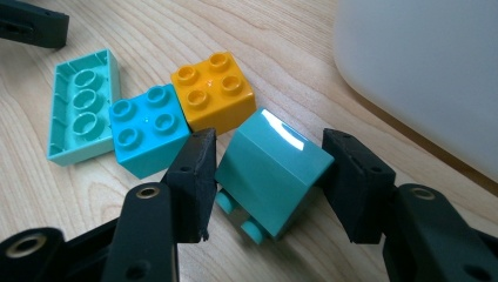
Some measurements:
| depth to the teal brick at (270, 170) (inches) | 3.0 |
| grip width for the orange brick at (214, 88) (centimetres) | 3.1 |
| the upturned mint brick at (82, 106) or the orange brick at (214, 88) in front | orange brick |
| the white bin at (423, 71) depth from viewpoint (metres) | 0.083 |
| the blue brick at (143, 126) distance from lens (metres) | 0.110 |
